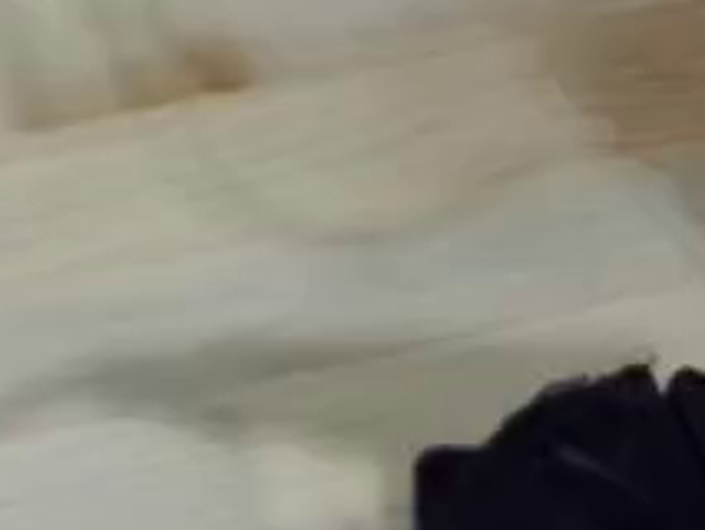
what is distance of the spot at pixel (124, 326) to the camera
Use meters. 0.37 m
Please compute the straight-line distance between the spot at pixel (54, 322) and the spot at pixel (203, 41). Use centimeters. 10 cm
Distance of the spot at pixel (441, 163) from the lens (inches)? 15 in
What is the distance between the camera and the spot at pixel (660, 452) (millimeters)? 168 mm
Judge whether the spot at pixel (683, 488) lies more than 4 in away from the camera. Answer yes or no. yes
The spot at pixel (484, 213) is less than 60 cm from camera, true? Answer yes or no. yes
